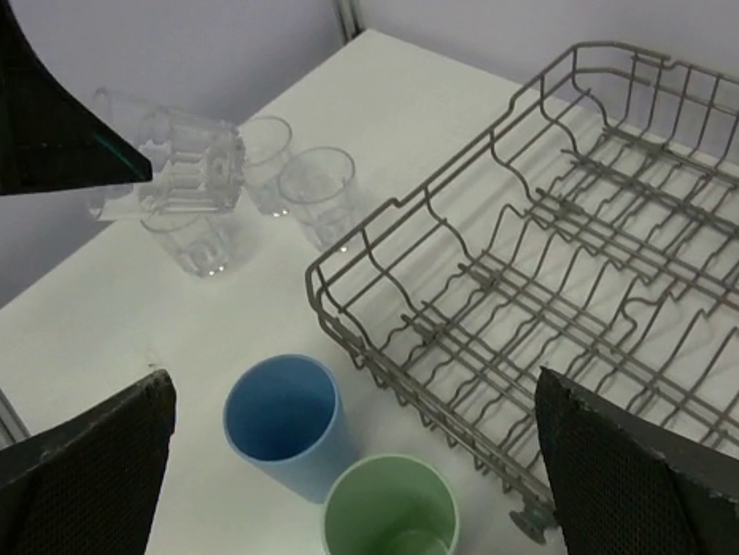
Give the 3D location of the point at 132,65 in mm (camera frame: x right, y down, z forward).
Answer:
(-299, -266, 784)

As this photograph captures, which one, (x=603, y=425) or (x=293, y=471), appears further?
(x=293, y=471)

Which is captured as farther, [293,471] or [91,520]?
[293,471]

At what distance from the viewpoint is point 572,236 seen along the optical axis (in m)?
0.64

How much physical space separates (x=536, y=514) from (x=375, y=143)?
0.51m

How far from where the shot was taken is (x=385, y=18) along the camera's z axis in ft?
3.04

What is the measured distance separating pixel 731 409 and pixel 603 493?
1.555 ft

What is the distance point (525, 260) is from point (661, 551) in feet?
1.84

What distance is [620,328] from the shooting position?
565mm

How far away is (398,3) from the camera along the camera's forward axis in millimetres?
886

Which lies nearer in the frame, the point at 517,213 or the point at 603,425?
the point at 603,425

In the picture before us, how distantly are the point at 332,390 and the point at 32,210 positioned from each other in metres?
0.54

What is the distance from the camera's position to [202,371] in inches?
24.70

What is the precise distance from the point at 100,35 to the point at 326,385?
1.773 ft

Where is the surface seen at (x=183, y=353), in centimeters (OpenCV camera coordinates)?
(-19.6, 8.0, 64.7)

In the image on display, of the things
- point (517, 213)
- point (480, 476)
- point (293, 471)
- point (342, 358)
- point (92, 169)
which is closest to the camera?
point (92, 169)

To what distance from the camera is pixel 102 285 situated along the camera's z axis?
2.400 feet

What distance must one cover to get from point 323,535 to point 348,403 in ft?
0.66

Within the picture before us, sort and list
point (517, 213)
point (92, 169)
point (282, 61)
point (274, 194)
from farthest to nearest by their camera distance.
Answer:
point (282, 61) → point (274, 194) → point (517, 213) → point (92, 169)

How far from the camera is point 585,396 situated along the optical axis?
12.1cm

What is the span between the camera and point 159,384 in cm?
13.9

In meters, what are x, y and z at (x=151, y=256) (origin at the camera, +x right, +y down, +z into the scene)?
(-0.262, -0.025, 0.743)

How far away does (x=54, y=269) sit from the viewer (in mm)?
764
